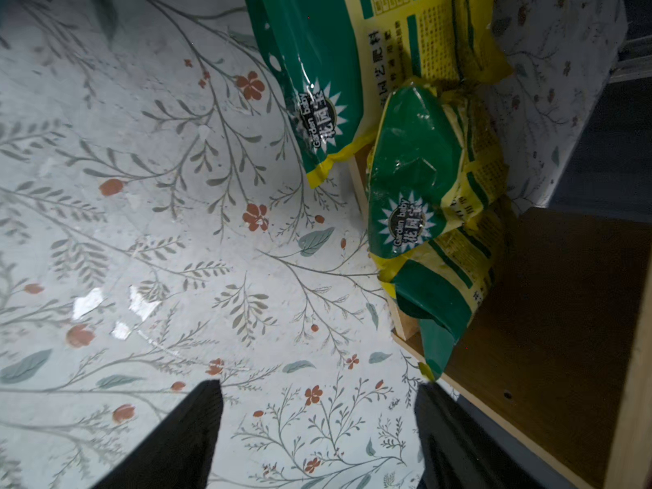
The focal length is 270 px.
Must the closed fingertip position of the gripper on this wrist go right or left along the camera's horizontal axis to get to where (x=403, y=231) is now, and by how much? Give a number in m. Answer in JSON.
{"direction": "right", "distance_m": 0.048}

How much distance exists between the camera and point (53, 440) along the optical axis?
0.16 m

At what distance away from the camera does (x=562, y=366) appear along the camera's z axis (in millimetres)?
205

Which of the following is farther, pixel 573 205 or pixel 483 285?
pixel 573 205

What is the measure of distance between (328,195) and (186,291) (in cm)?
11.5

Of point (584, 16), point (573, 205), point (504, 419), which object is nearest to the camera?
point (504, 419)

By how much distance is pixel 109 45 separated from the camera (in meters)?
0.13

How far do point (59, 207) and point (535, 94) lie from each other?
443 mm

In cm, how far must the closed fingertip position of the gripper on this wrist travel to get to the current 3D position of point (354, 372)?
19.0

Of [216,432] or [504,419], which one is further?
[504,419]

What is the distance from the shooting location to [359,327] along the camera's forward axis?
0.855 feet

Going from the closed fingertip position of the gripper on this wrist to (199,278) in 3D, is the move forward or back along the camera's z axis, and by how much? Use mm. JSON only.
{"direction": "forward", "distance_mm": 79}

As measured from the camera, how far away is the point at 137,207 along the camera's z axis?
0.491 ft

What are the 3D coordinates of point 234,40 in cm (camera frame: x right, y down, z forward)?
(-5.2, -10.8, 15.3)

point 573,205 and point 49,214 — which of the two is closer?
point 49,214

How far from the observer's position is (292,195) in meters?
0.19

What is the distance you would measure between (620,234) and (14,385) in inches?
19.38

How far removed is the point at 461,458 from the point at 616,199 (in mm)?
530

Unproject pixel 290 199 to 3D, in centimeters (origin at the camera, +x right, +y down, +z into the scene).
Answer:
(-2.6, -3.0, 19.3)

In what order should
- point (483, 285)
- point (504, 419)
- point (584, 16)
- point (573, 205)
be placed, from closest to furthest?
point (504, 419)
point (483, 285)
point (584, 16)
point (573, 205)

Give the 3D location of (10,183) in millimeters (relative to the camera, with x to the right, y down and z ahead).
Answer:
(-145, -26, 123)

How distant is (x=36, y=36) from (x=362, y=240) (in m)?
0.21

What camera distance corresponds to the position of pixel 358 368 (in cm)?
27.3

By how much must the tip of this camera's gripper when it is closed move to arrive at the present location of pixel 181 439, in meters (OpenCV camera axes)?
(-0.037, -0.002, -0.025)

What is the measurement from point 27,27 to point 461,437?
21.4 centimetres

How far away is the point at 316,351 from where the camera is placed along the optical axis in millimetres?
239

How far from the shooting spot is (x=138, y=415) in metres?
0.18
